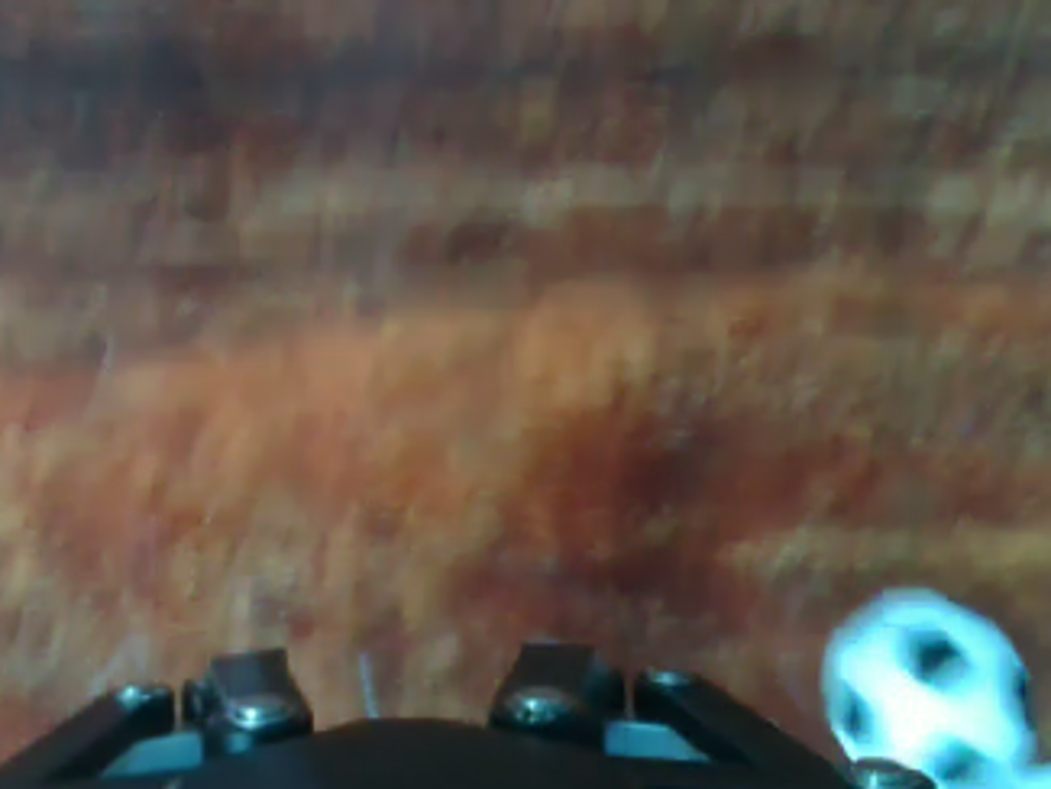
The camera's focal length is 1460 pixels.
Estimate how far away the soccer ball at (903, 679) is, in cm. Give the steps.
Actual span ≈ 4.1 cm
Endpoints: (830, 652), (1032, 729)
Span in the image = sqrt((1032 - 830)^2 + (729 - 652)^2) = 216 px
Distance = focal length * actual span / span in the image = 1460 * 4.1 / 216 = 27.7 cm
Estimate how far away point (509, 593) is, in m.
0.287
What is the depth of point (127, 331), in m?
0.283
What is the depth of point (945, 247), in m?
0.290
